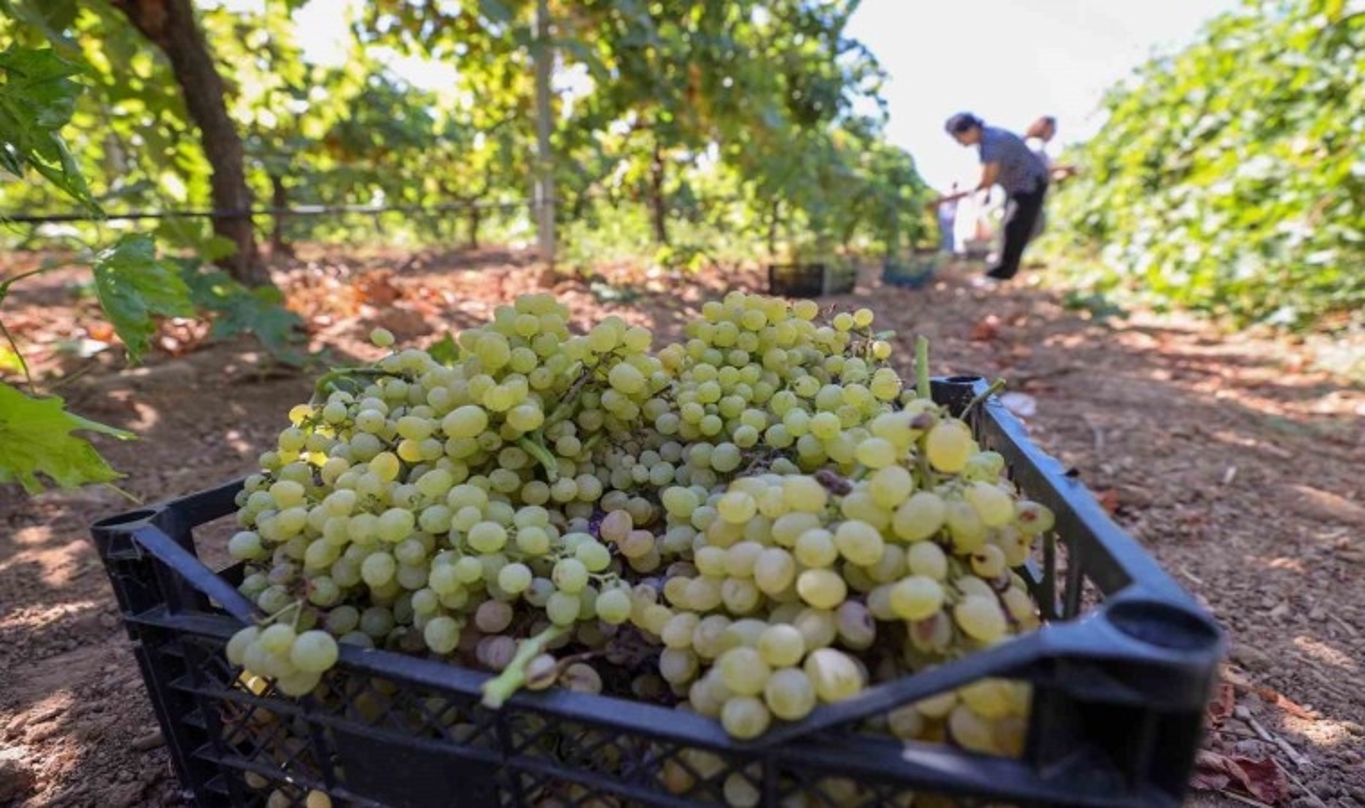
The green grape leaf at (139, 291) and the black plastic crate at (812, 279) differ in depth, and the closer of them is the green grape leaf.
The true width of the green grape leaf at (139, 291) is 0.13 meters.
